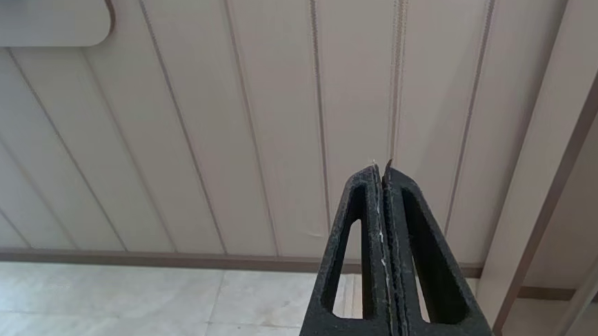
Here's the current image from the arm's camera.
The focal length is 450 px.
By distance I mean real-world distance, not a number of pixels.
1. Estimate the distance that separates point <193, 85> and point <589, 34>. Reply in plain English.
They're about 54.3 centimeters apart.
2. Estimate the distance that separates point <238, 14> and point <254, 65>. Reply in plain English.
They're about 7.8 centimeters apart.
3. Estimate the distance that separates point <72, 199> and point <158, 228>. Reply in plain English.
They're about 17.4 centimeters apart.
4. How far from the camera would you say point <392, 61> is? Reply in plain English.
That's 65.6 centimeters.
